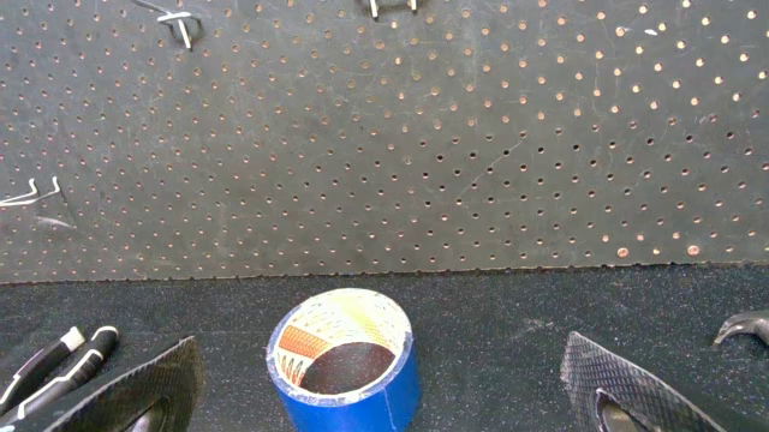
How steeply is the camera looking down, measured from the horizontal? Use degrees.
30°

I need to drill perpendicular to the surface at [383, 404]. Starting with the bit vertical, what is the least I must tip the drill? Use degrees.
89°

